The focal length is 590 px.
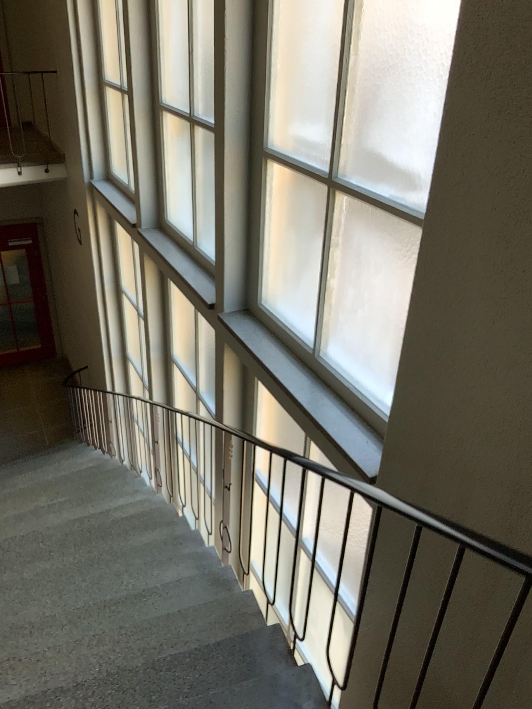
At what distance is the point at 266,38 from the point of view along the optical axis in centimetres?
272

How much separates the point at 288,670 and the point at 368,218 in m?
1.73

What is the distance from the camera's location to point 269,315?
10.7ft

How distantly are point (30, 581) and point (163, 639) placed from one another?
120 centimetres

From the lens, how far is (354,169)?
2332mm

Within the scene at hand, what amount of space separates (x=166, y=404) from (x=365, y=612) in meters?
2.92

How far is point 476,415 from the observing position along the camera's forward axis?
160 centimetres

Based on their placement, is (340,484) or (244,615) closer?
(340,484)

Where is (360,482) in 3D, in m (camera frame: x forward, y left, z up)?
(2.19, -0.35, -0.50)

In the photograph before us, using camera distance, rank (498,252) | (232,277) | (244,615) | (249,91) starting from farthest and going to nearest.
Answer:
(232,277) > (249,91) > (244,615) > (498,252)

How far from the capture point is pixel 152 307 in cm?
497

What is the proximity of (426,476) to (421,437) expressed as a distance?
13 cm

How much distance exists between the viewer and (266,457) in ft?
8.42

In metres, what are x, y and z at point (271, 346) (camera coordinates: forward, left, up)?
(3.10, -0.03, 0.00)

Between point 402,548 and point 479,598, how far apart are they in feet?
1.07

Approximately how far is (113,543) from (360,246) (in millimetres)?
2570

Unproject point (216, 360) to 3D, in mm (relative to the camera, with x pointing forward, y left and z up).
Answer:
(3922, 322, -87)

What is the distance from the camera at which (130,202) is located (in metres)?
4.94

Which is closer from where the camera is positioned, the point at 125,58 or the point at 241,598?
the point at 241,598

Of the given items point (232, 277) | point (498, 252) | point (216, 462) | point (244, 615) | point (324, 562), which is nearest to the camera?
point (498, 252)

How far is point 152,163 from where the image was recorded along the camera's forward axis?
439 cm

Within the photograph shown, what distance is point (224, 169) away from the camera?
121 inches

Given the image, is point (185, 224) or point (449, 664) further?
point (185, 224)
